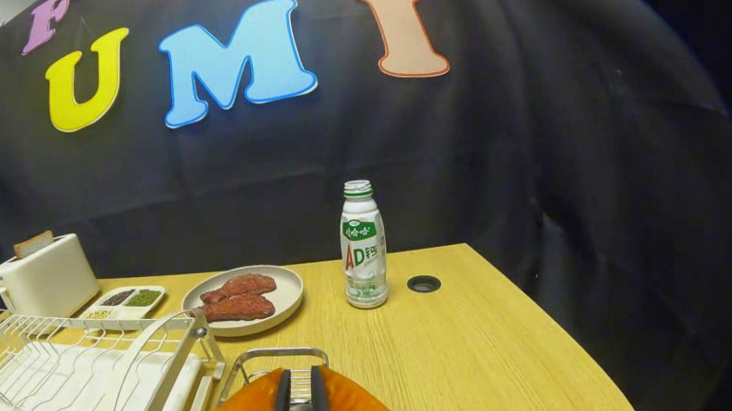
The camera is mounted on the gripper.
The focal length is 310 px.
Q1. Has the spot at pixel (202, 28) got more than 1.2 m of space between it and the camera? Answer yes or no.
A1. No

